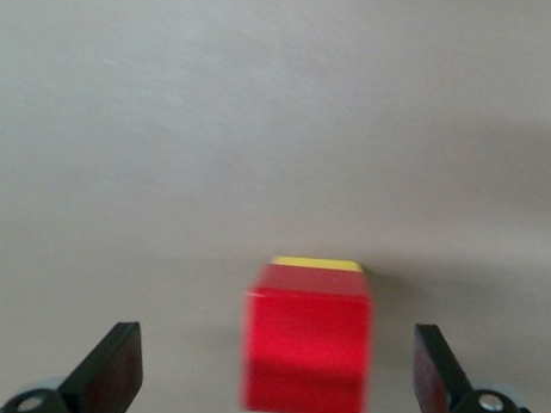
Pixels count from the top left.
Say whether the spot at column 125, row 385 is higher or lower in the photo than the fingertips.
lower

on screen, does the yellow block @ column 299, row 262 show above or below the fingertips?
above

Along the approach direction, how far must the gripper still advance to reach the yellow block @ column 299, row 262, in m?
0.100

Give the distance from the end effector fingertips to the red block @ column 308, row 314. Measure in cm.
2.8

